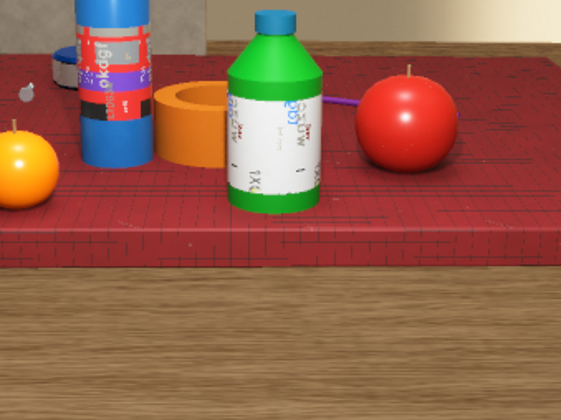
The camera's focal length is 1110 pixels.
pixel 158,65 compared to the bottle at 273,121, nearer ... bottle at 273,121
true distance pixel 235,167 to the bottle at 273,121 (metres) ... 0.050
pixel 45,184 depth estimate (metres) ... 0.792
